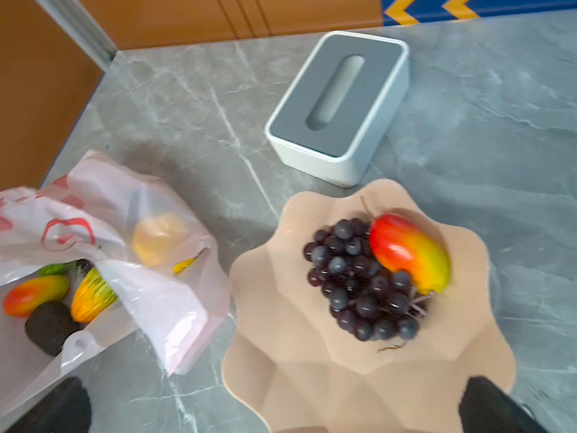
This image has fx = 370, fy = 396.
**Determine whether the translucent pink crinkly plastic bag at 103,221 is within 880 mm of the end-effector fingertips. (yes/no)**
yes

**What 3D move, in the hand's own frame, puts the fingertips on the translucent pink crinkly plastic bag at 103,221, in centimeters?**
Go 21 cm left, 14 cm down and 31 cm forward.

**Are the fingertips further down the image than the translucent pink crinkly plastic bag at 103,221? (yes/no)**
Yes.

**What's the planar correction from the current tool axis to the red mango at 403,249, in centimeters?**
The alignment correction needed for the red mango at 403,249 in the tool frame is 11 cm right and 11 cm down.

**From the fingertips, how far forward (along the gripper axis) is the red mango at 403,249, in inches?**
8 in in the pointing direction.

